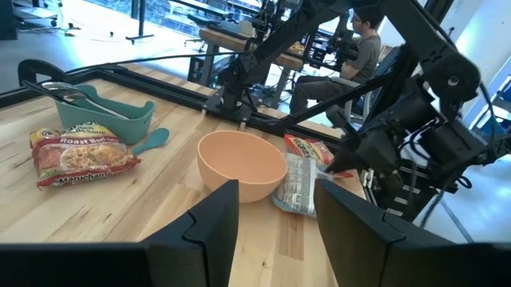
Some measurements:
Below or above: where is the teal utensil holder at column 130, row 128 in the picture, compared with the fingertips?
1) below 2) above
2

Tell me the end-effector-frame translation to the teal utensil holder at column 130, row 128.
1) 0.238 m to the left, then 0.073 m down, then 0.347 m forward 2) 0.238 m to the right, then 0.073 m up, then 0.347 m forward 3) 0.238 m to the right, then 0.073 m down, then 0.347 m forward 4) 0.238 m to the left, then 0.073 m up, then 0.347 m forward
1

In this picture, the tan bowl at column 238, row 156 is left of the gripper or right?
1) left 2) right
1

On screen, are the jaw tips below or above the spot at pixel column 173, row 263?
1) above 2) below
1

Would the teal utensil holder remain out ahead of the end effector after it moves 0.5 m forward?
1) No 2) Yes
1

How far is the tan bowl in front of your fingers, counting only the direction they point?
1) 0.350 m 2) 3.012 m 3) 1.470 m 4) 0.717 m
1

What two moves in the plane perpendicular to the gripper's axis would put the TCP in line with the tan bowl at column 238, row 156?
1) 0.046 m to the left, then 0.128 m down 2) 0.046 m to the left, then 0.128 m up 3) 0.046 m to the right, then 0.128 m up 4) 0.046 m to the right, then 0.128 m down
1

